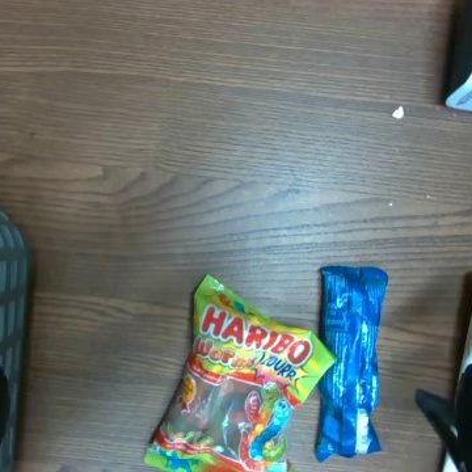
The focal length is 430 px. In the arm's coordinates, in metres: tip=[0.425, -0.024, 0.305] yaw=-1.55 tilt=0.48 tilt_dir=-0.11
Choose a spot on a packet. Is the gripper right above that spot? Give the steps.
Packet: pixel (257, 362)
Where the gripper would land: (202, 279)
Error right in the image ≈ 0.050 m
Error up in the image ≈ -0.070 m
Image right, in the arm's axes = (cos(yaw), sin(yaw)) = (cos(-1.55), sin(-1.55)) = (0.021, -1.000)
Image up, in the arm's axes = (-sin(yaw), cos(yaw)) = (1.000, 0.021)
Move = error right × image right + error up × image up = 0.050 × (0.021, -1.000) + (-0.070) × (1.000, 0.021) = (-0.069, -0.051) m
Target = tip + move = (0.425, -0.024) + (-0.069, -0.051) = (0.356, -0.075) m
Distance to move = √((-0.069)² + (-0.051)²) = 0.086 m
Lined up (within 0.02 m)? 0.086 ≥ 0.02, so no
